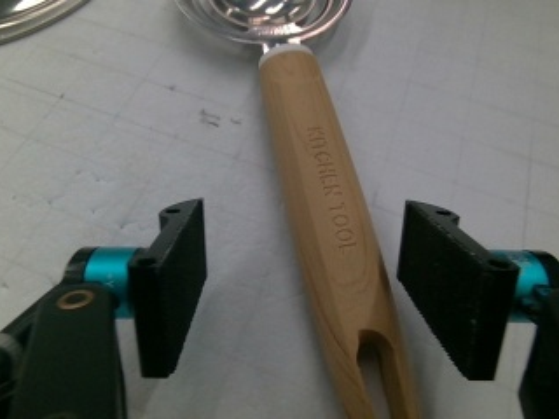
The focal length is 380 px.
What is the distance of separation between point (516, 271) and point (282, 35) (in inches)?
4.79

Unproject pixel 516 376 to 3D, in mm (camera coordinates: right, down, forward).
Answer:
(64, 45, 103)

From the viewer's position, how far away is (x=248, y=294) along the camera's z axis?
110 millimetres

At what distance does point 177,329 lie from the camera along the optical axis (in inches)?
2.92

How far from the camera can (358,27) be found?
6.48 inches

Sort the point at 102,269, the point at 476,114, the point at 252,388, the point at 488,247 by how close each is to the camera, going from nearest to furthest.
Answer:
1. the point at 102,269
2. the point at 252,388
3. the point at 488,247
4. the point at 476,114

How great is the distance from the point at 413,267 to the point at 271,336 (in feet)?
0.140

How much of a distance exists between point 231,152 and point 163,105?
33 mm

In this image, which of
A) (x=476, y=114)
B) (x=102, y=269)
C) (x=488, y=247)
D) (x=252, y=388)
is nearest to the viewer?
(x=102, y=269)

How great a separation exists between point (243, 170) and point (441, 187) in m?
0.067

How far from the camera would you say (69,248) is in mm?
113

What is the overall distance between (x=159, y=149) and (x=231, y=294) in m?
0.057

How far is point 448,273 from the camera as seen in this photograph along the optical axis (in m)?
0.077

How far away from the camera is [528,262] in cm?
7.4

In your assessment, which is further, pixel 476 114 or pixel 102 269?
pixel 476 114

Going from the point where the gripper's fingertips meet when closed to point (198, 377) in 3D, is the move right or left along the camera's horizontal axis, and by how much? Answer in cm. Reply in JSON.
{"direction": "left", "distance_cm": 2.7}

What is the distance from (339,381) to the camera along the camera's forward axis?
0.304ft

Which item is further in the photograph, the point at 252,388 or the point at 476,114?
the point at 476,114

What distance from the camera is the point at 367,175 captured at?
13.1 cm

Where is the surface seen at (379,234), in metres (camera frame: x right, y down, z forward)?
(0.032, 0.008, 0.121)

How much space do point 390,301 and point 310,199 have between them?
1.33 inches

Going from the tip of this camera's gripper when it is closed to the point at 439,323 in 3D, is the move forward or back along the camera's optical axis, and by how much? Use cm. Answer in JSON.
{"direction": "back", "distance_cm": 3.3}

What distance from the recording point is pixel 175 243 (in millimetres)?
74

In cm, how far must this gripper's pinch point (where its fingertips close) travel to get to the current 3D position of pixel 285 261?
0.9

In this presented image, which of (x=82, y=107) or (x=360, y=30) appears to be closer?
(x=82, y=107)

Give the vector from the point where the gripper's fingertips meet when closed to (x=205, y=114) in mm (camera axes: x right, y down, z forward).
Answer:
(-33, -42, 24)

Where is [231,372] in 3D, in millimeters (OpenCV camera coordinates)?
(-13, 44, 100)
